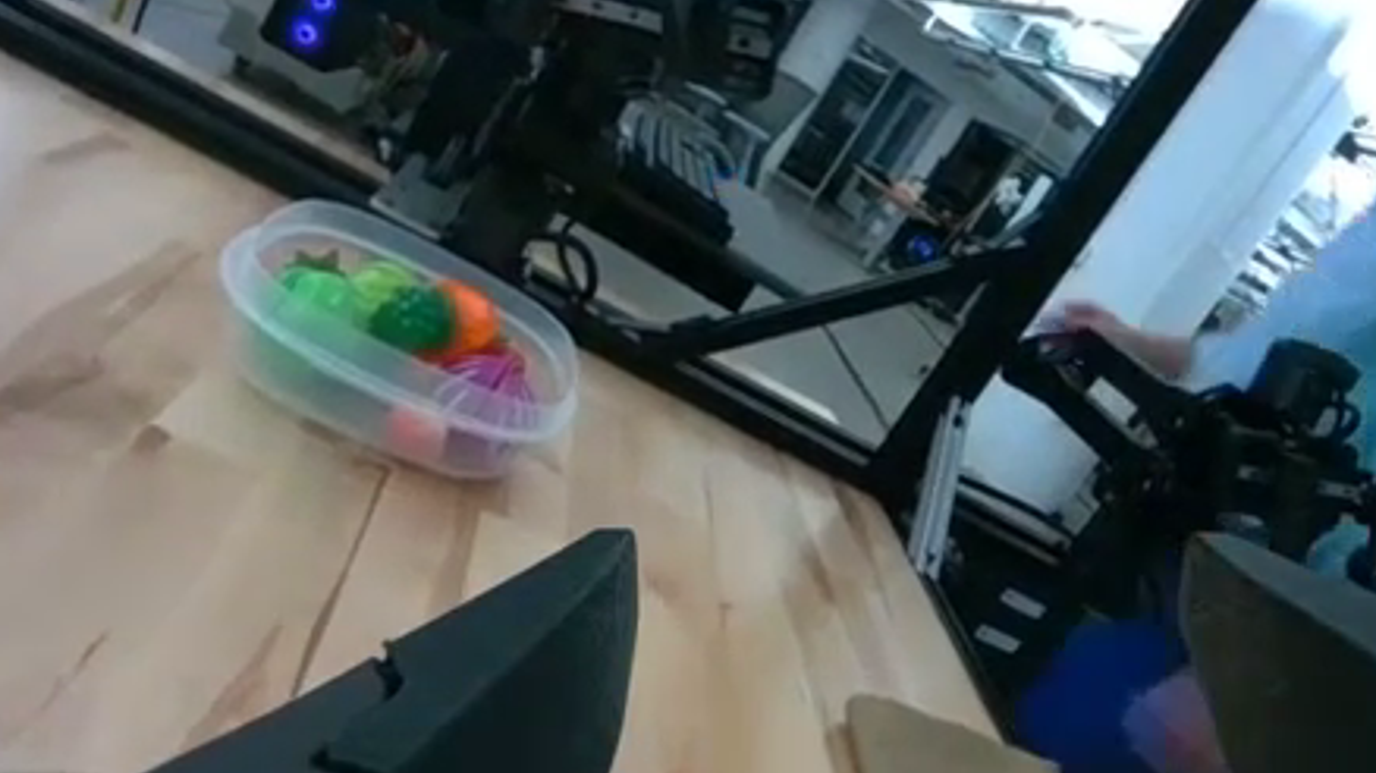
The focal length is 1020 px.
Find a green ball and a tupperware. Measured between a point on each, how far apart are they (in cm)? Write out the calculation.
Green ball: pixel (413, 325), depth ≈ 48.8 cm
Tupperware: pixel (447, 422), depth ≈ 46.1 cm
Difference across the image ≈ 5.3 cm
Depth difference = 48.8 - 46.1 = 2.7 cm
Straight-line distance = sqrt(difference across the image^2 + depth difference^2) = sqrt(5.3^2 + 2.7^2) = 5.9 cm
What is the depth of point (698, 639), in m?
0.493
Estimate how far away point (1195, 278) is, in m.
4.127
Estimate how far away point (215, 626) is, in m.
0.324
